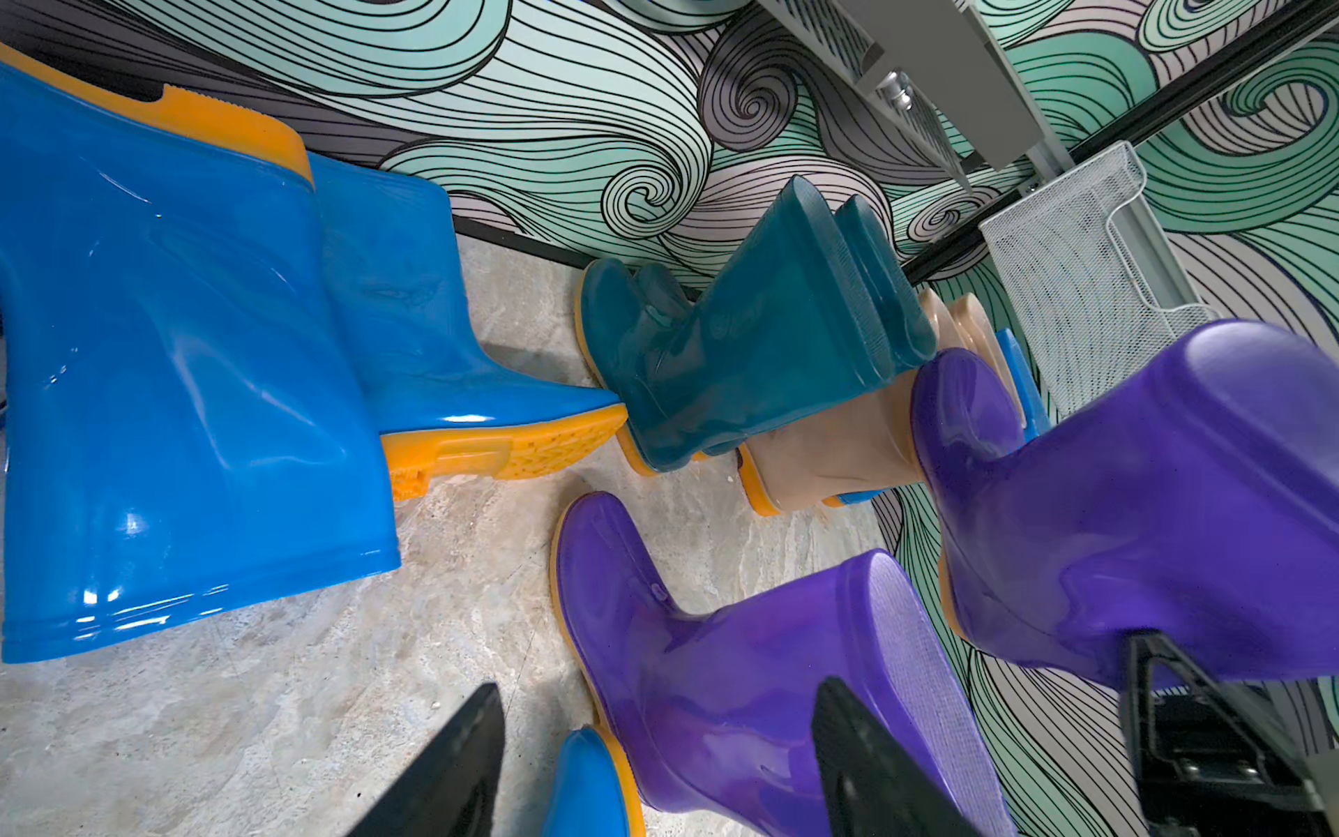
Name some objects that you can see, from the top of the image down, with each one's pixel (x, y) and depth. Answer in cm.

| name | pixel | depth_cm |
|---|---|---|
| white mesh basket | [1090, 319] | 56.1 |
| beige rubber boot | [971, 320] | 49.8 |
| blue rubber boot | [791, 328] | 35.8 |
| blue rubber boot | [439, 405] | 34.0 |
| blue rubber boot | [1038, 420] | 49.8 |
| beige rubber boot | [863, 443] | 48.4 |
| blue rubber boot | [595, 793] | 30.5 |

